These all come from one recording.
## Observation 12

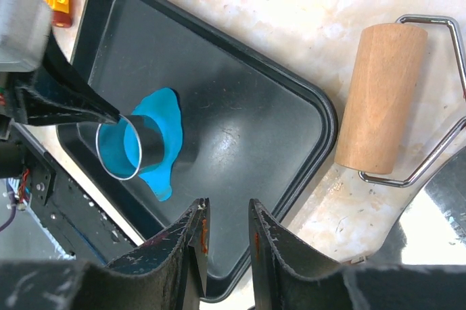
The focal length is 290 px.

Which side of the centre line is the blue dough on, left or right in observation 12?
left
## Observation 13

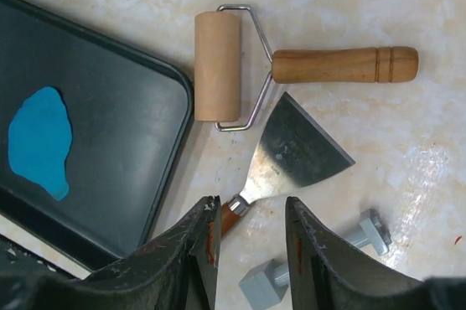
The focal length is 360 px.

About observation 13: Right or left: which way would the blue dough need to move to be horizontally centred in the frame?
right
